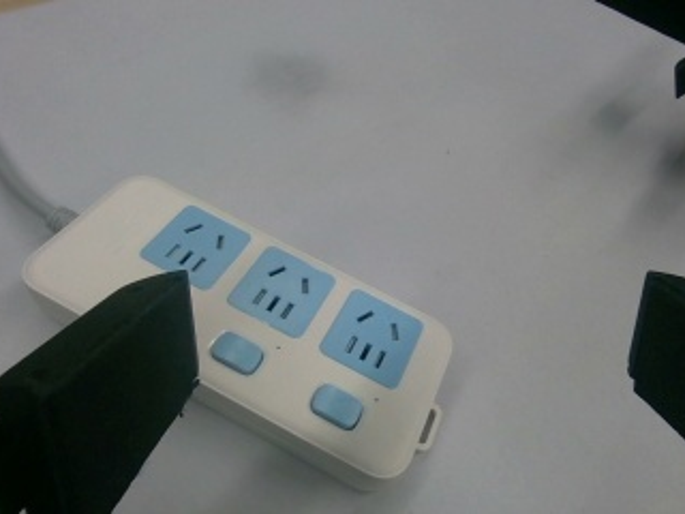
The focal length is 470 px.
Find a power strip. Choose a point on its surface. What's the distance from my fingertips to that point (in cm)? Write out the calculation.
Where the fingertips would meet: at (410, 288), depth ≈ 11.4 cm
Power strip: at (324, 358), depth ≈ 17.9 cm
Forward = object depth - fingertip depth = 17.9 - 11.4 = 6.5 cm
Right of the fingertips ≈ -2.7 cm
Down from the fingertips ≈ 3.2 cm
Total distance = √(forward² + right² + down²) = √(6.5² + (-2.7)² + 3.2²) = 7.7 cm
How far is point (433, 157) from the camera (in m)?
0.306
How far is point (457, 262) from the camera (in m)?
0.259
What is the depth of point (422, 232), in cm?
26.6
